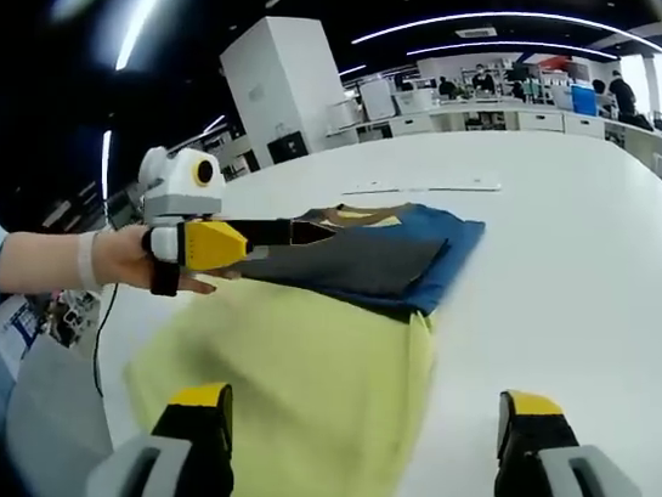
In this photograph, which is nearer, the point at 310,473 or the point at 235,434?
the point at 310,473

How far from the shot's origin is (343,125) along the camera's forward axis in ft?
7.672

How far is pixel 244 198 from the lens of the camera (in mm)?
854

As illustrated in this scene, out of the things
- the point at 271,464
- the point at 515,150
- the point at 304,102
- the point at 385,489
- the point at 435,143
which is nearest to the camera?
the point at 385,489

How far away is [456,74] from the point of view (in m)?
4.396

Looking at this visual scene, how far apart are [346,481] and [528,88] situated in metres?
5.475

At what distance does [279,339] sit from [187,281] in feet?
0.385

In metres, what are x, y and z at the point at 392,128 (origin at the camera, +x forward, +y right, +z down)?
(2.055, 0.518, -1.079)

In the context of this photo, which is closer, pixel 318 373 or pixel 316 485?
pixel 316 485

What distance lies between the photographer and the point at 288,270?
0.296 meters

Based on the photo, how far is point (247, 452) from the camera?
0.126 meters

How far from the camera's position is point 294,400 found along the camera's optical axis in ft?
0.505

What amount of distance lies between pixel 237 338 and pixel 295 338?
6.9 centimetres

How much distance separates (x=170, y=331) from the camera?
292 millimetres

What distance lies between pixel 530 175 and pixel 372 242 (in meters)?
0.320

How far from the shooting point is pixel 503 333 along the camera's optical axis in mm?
141

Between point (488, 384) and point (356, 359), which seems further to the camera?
point (356, 359)

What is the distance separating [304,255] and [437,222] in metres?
0.165

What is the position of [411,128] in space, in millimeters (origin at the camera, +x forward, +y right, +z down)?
(1980, 662, -1061)

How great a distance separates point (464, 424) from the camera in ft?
0.337

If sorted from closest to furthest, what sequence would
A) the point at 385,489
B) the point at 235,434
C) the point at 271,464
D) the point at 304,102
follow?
the point at 385,489 → the point at 271,464 → the point at 235,434 → the point at 304,102

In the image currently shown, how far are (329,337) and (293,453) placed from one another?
0.315 feet

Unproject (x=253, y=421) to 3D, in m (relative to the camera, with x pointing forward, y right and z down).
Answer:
(0.148, -0.060, 0.121)
